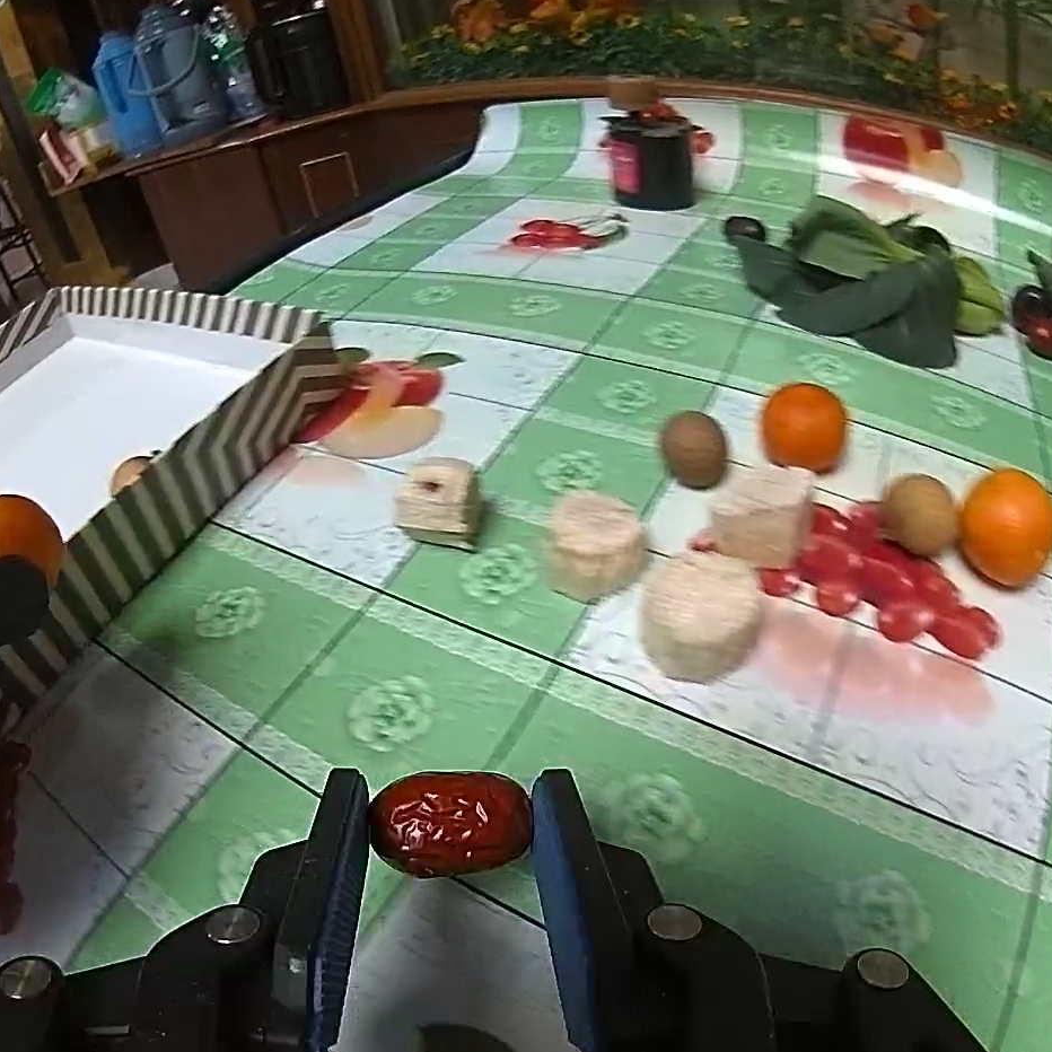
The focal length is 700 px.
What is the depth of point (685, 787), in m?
0.146
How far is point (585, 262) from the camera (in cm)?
33.0
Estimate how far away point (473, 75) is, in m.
1.013
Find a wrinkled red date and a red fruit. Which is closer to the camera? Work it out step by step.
Wrinkled red date: pixel (434, 825), depth ~ 11.2 cm
Red fruit: pixel (835, 595), depth ~ 16.8 cm
Depths: 11.2 < 16.8
Answer: wrinkled red date
